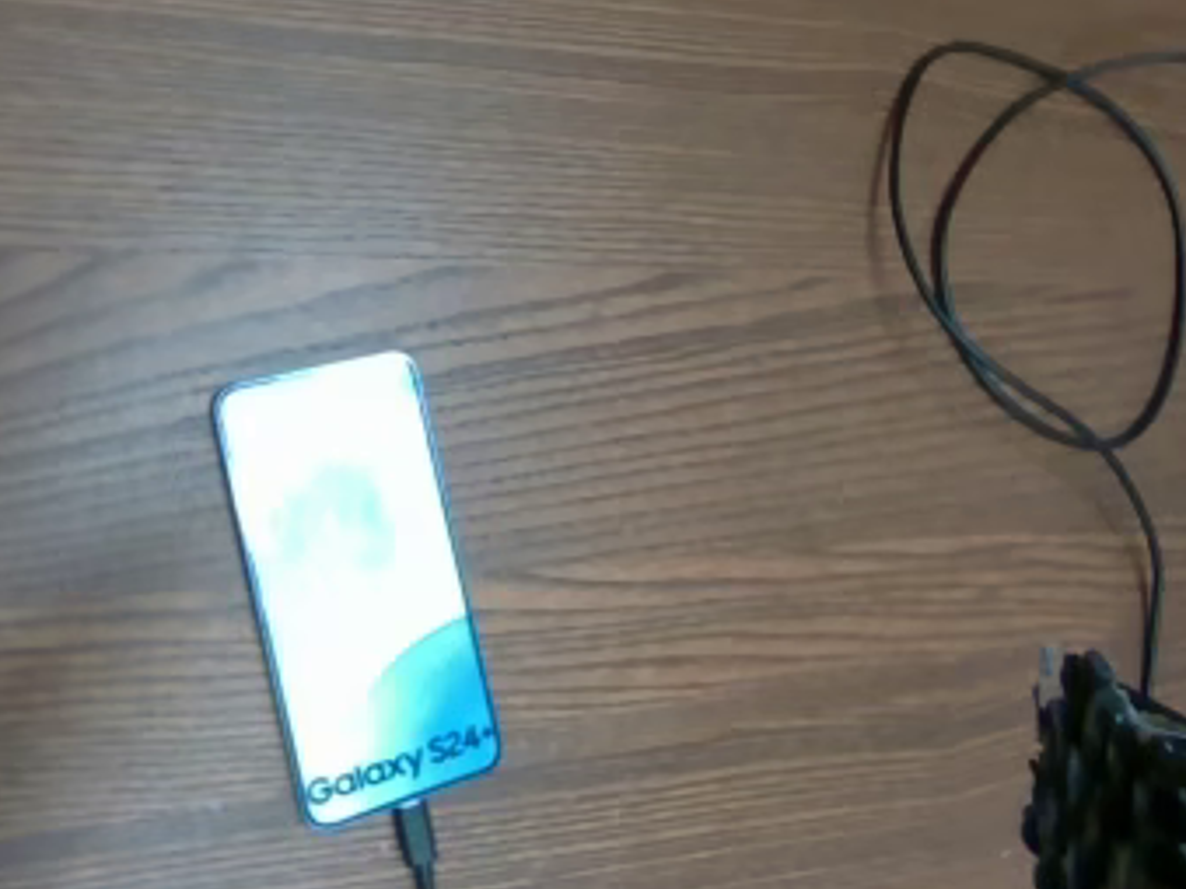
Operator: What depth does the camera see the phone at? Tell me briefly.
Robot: The range from the camera to the phone is 41.2 cm.
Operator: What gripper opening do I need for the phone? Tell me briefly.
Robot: From the image, the width of the phone is estimated at 7.4 cm.
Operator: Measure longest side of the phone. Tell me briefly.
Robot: The object referred to as the phone is roughly 15.9 cm long.
